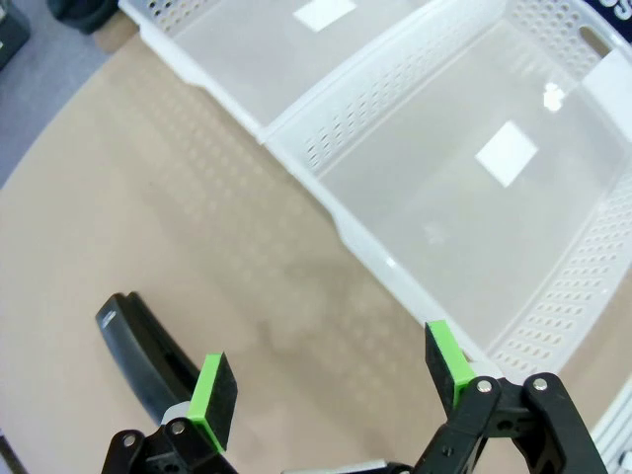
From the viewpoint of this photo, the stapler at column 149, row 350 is 21.8 centimeters away.
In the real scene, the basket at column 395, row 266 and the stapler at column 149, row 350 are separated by 16.8 centimeters, point to point.
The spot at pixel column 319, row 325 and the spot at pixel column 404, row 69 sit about 20.7 centimeters from each other.
